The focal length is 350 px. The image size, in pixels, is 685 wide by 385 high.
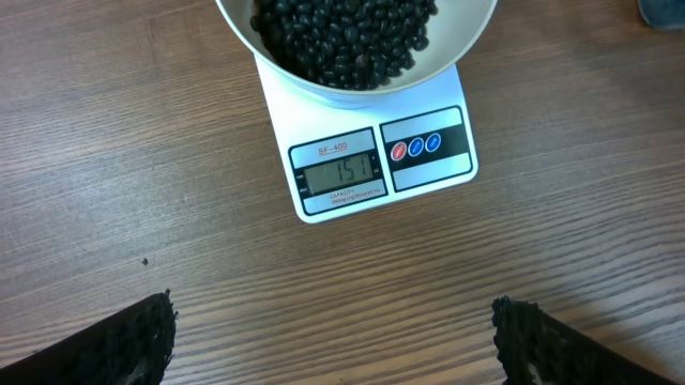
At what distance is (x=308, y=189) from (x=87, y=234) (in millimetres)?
179

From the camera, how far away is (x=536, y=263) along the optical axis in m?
0.303

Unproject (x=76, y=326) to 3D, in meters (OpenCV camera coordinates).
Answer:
(-0.210, 0.105, 0.270)

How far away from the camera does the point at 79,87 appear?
273 millimetres

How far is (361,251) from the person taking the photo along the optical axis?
0.290 meters

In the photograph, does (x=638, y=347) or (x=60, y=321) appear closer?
(x=60, y=321)

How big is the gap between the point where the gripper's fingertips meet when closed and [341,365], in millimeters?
221

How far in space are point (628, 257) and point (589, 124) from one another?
12.5 centimetres

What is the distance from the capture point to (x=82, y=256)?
27.1 cm

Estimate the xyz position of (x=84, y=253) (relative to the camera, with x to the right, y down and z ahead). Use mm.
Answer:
(-205, 48, 271)

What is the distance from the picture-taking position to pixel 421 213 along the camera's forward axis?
0.295 m

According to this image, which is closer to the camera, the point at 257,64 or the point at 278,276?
the point at 257,64

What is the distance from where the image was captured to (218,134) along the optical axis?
28.1 centimetres

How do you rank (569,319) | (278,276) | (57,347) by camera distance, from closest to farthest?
(57,347) < (278,276) < (569,319)

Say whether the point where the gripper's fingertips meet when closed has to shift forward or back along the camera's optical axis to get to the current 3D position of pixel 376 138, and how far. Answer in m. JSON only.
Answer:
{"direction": "forward", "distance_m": 0.176}

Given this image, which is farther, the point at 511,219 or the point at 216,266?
the point at 511,219

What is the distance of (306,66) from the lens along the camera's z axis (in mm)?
232

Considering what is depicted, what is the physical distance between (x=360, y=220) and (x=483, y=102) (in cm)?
14.9

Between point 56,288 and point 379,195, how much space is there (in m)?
0.264

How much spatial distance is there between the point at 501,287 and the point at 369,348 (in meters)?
0.125

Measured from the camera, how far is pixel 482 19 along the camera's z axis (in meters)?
0.194

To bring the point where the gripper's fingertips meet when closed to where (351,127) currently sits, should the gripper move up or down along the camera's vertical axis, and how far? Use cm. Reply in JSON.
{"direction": "up", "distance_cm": 8.4}

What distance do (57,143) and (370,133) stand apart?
0.247 m

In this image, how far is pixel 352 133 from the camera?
269mm

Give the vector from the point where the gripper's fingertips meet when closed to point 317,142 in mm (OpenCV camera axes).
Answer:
(-20, -72, 171)

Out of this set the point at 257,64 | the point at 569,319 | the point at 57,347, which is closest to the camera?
the point at 57,347

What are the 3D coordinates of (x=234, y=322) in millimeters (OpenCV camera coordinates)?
(-88, 105, 280)
